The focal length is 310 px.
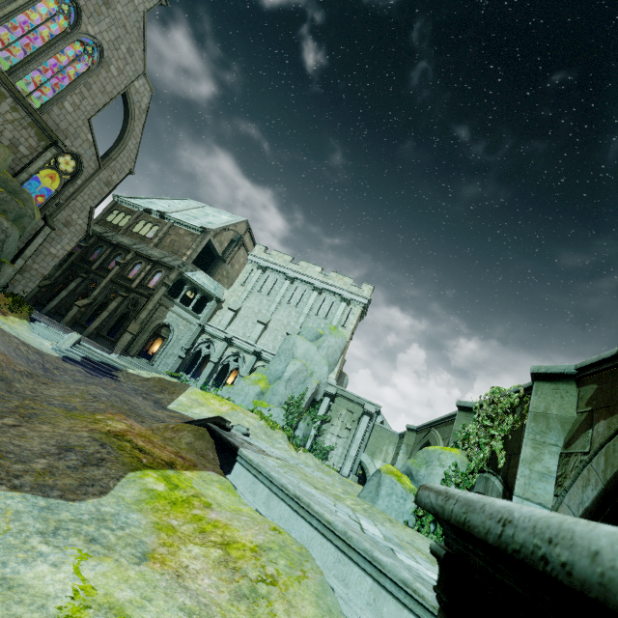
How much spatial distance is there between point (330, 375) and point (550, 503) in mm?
21670

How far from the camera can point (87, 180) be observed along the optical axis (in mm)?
24156

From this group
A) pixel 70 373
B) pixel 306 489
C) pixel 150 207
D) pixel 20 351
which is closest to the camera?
pixel 306 489

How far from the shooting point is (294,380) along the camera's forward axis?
24859 mm

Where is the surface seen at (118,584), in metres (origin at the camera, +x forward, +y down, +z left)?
(3.21, 2.87, 1.98)

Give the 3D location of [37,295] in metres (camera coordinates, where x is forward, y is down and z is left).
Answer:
(28.39, -1.20, 24.97)

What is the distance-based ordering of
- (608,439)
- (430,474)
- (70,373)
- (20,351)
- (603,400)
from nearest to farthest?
(608,439) → (603,400) → (430,474) → (20,351) → (70,373)

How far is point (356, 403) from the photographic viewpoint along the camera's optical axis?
26078 mm

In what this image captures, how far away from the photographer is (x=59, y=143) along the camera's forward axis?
20.9 meters

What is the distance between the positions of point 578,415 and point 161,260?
103 ft

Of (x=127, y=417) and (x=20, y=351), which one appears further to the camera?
(x=20, y=351)

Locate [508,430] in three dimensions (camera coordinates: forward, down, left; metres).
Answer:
(8.70, 3.41, -5.61)

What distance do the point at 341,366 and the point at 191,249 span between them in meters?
19.3

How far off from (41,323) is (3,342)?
7900 millimetres

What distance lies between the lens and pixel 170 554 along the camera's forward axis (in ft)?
13.7

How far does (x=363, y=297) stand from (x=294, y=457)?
55.6ft

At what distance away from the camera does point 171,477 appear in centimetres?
659

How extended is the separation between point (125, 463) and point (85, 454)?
2.51 ft

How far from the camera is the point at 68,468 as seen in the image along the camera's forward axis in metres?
5.48

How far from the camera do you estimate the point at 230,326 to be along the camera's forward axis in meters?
30.2

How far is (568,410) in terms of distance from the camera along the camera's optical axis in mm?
6633

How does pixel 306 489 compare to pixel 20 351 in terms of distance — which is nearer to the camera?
pixel 306 489

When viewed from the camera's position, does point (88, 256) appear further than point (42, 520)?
Yes
